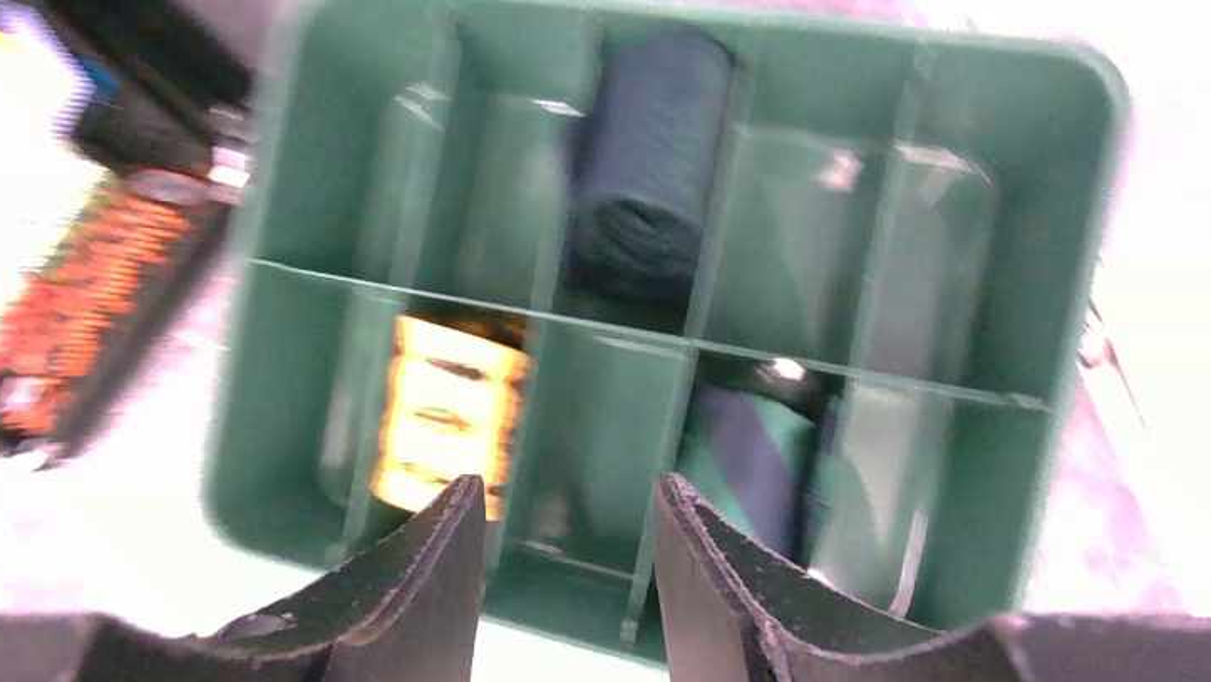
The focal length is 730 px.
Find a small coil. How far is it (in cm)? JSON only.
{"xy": [458, 376], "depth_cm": 27.6}
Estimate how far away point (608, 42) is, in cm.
27.6
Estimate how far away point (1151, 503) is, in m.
0.300
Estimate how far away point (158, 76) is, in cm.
36.1
